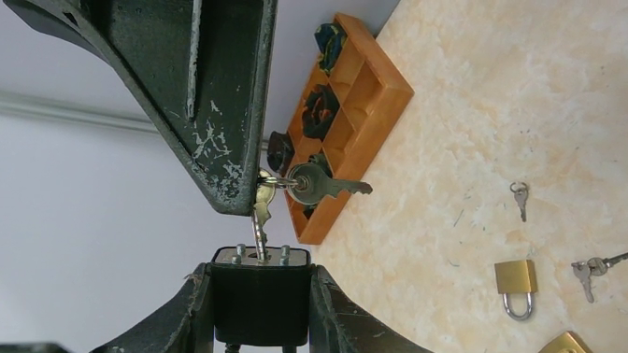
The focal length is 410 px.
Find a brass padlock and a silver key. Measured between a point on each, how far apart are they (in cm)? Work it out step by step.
Brass padlock: pixel (515, 273), depth ~ 39.0 cm
Silver key: pixel (518, 187), depth ~ 40.7 cm
Offset in the image plane ~ 8.6 cm
Depth offset = 40.7 - 39.0 = 1.7 cm
Distance = sqrt(offset in the image plane**2 + depth offset**2) = sqrt(8.6**2 + 1.7**2) = 8.8 cm
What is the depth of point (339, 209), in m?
0.738
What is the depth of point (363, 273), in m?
0.659
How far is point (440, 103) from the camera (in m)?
0.525
